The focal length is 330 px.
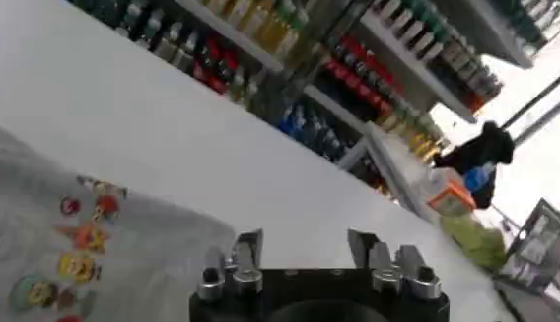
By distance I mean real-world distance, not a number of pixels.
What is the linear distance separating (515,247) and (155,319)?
90.3 cm

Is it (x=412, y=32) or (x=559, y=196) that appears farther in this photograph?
(x=559, y=196)

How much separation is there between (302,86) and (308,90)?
91 millimetres

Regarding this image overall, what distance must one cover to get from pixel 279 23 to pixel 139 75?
91.0cm

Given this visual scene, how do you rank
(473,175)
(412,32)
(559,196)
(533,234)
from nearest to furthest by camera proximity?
(533,234) < (473,175) < (412,32) < (559,196)

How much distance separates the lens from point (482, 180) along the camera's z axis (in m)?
1.142

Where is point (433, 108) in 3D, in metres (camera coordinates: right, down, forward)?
(0.905, -0.308, 1.887)

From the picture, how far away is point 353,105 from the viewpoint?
1.478 m

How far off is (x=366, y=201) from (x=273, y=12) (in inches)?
34.01

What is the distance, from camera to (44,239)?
0.213 meters

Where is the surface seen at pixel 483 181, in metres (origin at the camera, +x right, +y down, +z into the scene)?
(0.737, 0.075, 1.149)

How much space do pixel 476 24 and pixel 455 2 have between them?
0.164 metres

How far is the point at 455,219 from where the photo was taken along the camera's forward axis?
90.5 cm

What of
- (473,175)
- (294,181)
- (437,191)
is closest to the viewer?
(294,181)

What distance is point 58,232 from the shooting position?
0.222 metres

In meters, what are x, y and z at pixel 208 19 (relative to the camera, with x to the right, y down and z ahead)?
(-0.252, -0.502, 1.153)

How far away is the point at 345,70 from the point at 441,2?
0.651 meters

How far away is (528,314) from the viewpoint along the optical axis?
2.417 feet

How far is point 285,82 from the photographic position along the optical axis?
4.095ft

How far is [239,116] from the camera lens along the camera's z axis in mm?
534

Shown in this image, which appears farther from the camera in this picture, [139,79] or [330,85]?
[330,85]

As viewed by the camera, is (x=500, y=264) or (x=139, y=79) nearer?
(x=139, y=79)

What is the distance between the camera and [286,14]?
1.207 meters
